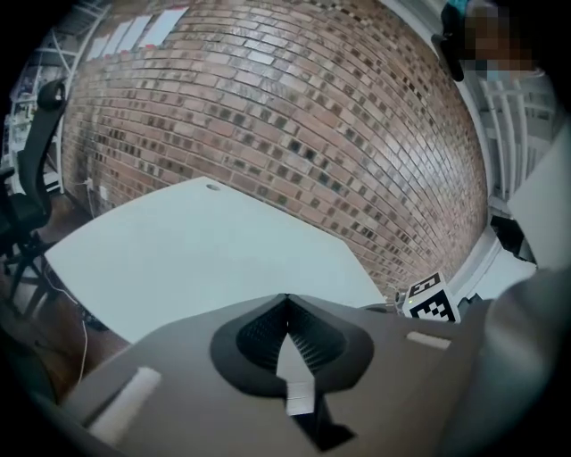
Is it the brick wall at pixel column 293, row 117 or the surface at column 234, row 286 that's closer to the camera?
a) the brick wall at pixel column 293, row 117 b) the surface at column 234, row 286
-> b)
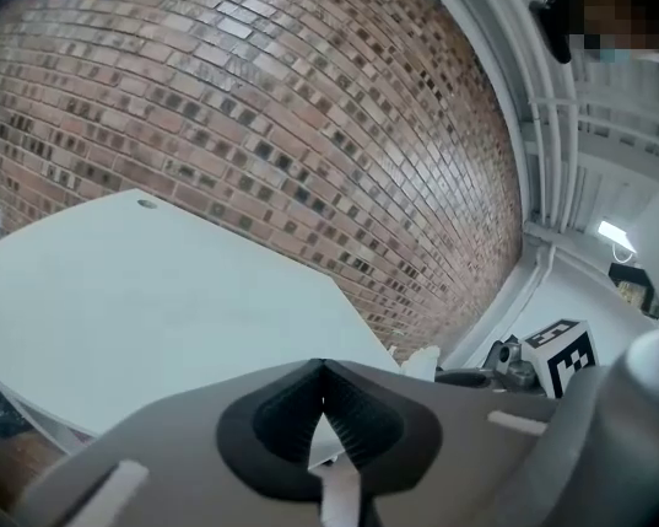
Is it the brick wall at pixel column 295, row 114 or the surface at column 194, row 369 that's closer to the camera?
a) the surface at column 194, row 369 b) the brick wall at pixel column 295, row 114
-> a)
